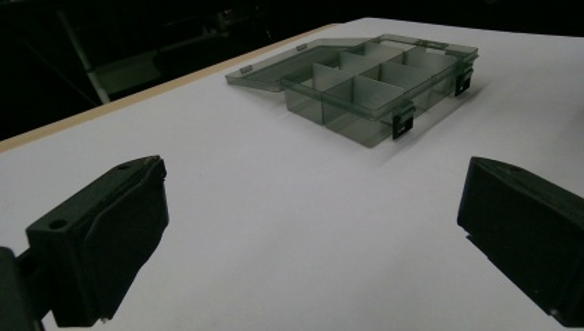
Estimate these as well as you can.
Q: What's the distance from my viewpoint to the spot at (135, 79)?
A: 156.4 cm
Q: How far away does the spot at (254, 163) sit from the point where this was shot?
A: 28.7 cm
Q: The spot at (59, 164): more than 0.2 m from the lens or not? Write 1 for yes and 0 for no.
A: 1
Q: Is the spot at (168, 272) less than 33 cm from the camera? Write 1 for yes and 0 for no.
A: 1
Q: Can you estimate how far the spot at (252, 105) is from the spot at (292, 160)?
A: 13.5 cm
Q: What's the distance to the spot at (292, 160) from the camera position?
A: 28.3 cm
